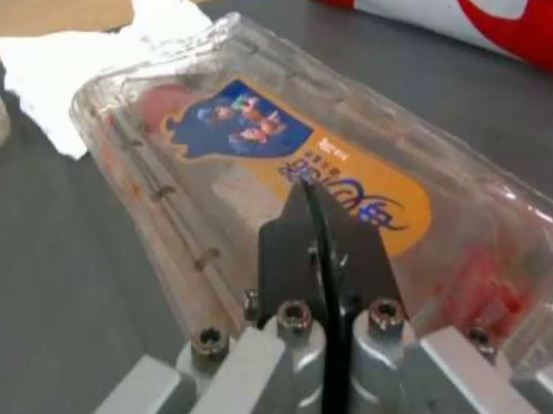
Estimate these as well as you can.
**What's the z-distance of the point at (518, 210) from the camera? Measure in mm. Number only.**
187

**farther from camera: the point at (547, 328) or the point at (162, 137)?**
point at (162, 137)

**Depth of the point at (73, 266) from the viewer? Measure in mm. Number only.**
173

